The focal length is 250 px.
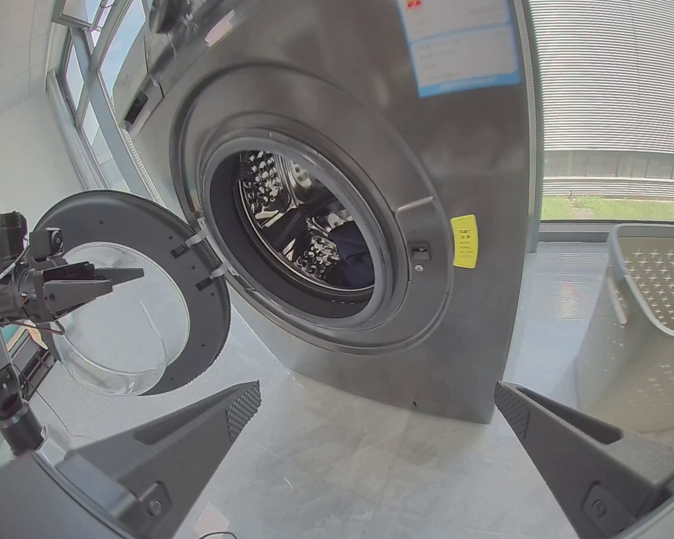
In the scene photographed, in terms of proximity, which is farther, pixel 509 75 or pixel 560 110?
pixel 560 110

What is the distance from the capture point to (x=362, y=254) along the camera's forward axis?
0.48 meters

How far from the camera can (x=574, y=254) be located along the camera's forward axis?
2.189 ft

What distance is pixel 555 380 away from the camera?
428mm

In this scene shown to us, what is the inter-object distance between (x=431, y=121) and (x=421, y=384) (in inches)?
16.42

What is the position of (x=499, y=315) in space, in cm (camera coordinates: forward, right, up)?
(23.0, 16.9, -5.0)

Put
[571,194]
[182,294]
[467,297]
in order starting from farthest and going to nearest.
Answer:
[571,194] > [182,294] > [467,297]

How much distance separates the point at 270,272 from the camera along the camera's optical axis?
1.608ft

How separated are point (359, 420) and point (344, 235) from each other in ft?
1.47

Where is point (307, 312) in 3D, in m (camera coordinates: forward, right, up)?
(0.453, -0.054, -0.077)

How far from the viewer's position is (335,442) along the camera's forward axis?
542 mm

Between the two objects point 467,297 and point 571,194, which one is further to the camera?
point 571,194

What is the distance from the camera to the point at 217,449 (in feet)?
0.24

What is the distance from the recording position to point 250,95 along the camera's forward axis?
0.21m

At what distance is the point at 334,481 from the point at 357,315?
0.42 metres

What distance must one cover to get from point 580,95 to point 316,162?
89.8 centimetres

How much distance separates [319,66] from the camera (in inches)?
6.34

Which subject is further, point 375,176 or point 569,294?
point 569,294

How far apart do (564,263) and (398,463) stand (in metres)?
0.82

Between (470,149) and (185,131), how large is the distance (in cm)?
35.0

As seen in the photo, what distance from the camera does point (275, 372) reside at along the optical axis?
0.79 meters

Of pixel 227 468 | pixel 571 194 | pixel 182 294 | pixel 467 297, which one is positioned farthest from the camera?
pixel 571 194

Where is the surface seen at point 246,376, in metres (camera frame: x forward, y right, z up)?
(0.808, -0.311, -0.361)
